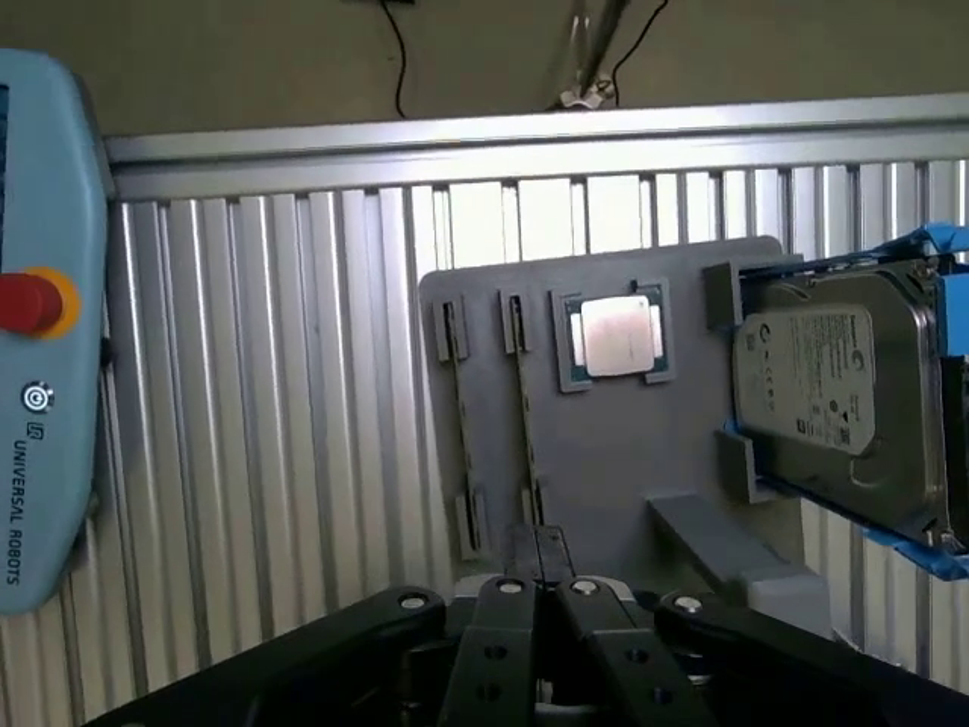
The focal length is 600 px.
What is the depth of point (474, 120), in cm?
34.0
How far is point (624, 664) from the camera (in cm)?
8.1
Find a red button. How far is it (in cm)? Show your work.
Pixel: (32, 303)
Endpoints: (31, 274), (31, 333)
Span in pixels = 333 - 274 = 59 px
Actual span ≈ 2.9 cm
Distance = focal length × actual span / span in pixels = 600 × 2.9 / 59 = 29.5 cm
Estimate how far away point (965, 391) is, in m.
0.19
